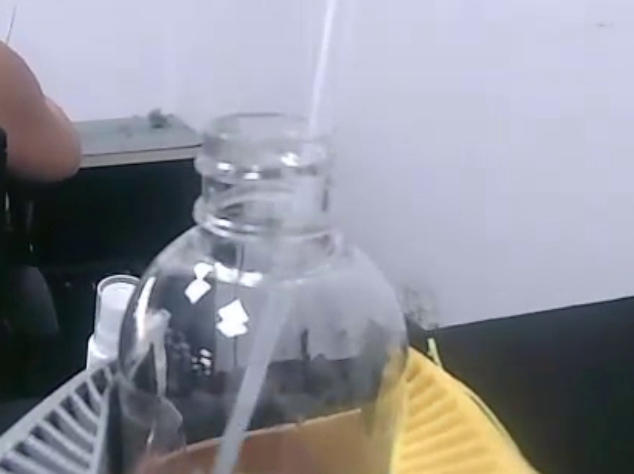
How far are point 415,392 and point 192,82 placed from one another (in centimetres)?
184.9

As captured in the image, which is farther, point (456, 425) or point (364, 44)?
point (364, 44)

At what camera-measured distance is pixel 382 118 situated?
140.5 cm

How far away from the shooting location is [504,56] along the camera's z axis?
1.076 m

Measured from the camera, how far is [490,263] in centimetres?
116.6

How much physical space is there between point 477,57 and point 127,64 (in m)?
1.073

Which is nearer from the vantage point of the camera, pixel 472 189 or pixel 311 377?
pixel 311 377

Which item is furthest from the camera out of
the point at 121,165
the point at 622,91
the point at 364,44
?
the point at 121,165

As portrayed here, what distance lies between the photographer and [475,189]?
117.5cm

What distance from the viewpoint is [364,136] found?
4.846ft

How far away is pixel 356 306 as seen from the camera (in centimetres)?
10.4

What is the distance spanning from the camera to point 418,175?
1.323 m

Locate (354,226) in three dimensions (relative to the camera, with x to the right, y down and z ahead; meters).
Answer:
(0.082, -0.024, 1.560)

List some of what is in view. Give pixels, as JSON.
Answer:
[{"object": "clear bottle", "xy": [263, 260]}]

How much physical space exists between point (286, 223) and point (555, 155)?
3.194 ft

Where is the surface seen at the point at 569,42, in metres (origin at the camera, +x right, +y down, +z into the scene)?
(0.327, -0.254, 0.958)

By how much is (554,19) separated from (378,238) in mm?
614

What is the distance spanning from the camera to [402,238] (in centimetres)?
139.6
